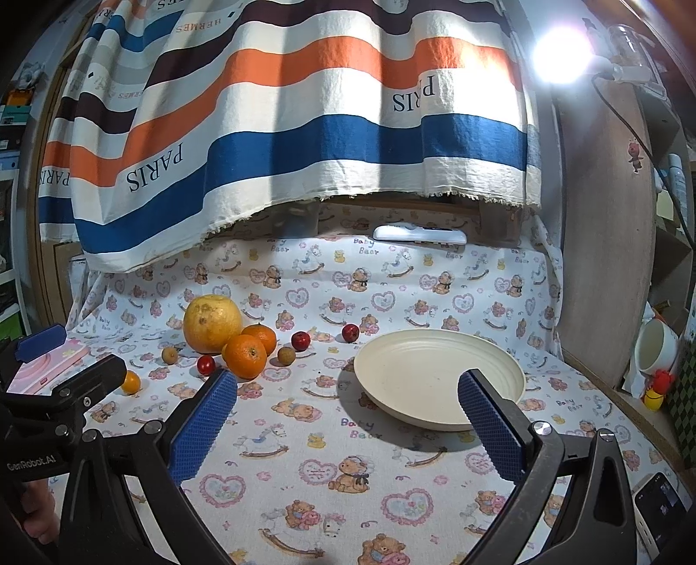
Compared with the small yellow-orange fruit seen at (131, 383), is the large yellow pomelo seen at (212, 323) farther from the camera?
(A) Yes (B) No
(A)
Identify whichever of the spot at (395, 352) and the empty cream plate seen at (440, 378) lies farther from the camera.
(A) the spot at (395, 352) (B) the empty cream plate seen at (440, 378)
(A)
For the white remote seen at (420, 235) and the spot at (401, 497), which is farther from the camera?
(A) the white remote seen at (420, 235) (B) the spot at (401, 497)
(A)
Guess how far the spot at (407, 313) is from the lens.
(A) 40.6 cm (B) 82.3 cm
(A)
